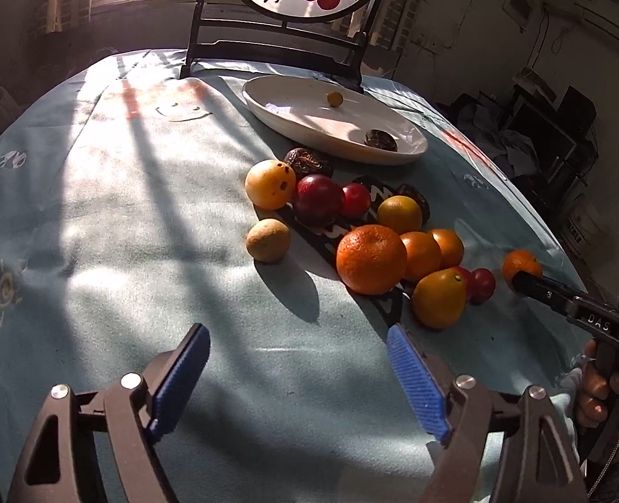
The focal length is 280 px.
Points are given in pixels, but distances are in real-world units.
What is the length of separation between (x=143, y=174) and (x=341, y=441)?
0.24m

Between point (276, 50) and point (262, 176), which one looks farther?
point (276, 50)

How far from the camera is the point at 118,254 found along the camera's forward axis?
0.477 feet

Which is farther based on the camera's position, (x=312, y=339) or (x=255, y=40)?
(x=255, y=40)

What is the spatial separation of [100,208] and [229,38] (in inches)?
41.02

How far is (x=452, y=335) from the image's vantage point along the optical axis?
0.18 meters

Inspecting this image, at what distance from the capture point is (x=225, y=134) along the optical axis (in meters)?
0.27

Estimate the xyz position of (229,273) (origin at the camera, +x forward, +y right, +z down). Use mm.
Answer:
(163, -49, 14)

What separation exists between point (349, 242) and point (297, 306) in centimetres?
5.0

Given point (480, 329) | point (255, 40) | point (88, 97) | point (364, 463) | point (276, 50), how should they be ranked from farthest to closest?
point (255, 40), point (276, 50), point (88, 97), point (480, 329), point (364, 463)

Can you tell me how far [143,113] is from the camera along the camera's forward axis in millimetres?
251

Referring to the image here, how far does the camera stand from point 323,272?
0.18 m

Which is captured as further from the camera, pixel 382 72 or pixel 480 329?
pixel 382 72

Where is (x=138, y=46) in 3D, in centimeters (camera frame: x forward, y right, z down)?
(68.6, -64.9, -79.8)

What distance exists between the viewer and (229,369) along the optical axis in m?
0.13

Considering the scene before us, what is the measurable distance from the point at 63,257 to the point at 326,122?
1.089 feet

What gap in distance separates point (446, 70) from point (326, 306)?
1.55 m

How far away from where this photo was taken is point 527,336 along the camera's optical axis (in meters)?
0.20

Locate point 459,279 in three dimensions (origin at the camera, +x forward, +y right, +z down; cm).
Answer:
(15.8, 9.6, 1.8)

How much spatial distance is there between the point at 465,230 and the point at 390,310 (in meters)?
0.16

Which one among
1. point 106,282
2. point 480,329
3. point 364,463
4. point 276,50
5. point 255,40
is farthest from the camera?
point 255,40

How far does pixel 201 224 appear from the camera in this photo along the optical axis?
0.588 ft

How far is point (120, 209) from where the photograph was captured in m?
0.17
